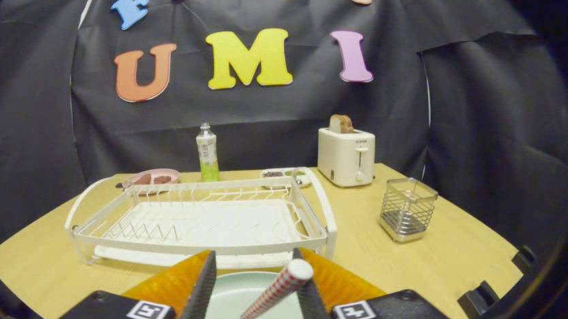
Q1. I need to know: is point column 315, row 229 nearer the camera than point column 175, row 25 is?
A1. Yes.

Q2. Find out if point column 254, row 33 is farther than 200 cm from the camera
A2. No.

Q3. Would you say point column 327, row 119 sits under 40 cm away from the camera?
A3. No.

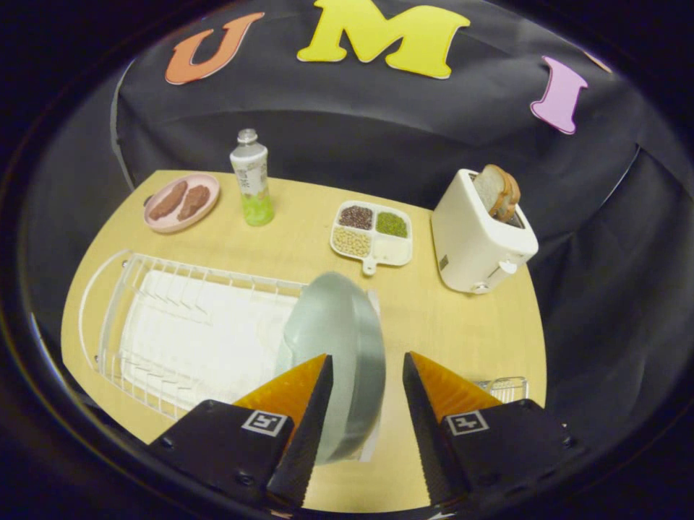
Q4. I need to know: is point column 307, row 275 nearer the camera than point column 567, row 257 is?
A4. Yes.

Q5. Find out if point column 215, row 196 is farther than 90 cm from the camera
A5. No.

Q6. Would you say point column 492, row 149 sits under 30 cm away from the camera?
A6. No.

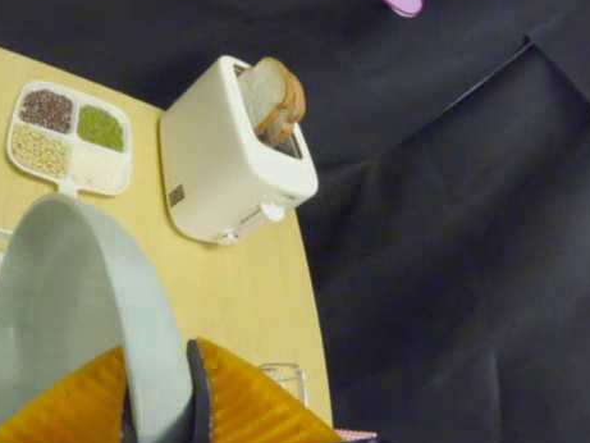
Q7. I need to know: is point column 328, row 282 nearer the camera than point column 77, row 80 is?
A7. No.

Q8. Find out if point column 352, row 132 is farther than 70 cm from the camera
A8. Yes.

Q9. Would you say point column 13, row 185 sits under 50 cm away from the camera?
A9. Yes.

